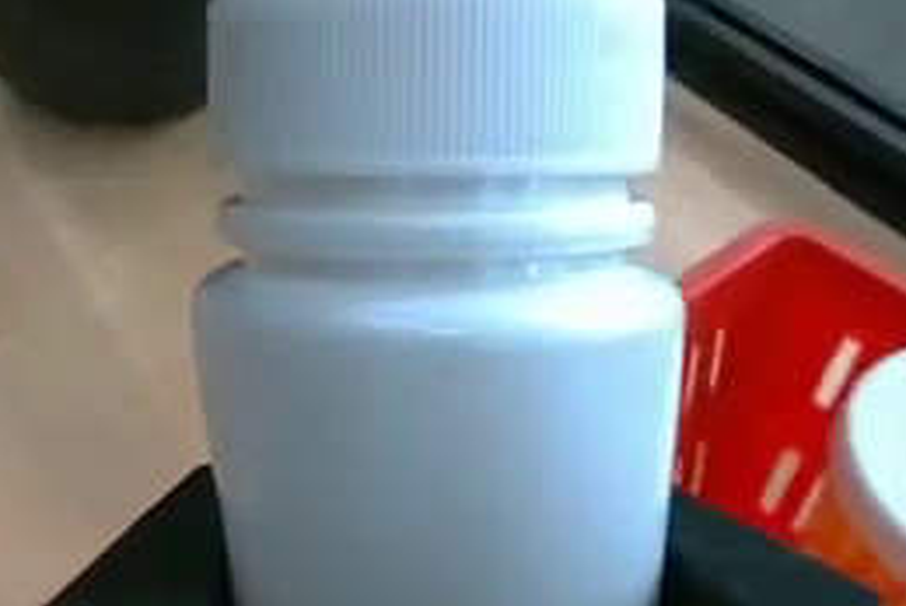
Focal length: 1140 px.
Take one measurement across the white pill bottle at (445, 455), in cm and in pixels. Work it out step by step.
Real size ≈ 3.4 cm
Edge pixels: (211, 455), (673, 455)
Size in the image = 673 - 211 = 462 px
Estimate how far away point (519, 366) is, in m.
0.073
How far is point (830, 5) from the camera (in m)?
2.205
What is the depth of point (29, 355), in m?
0.241
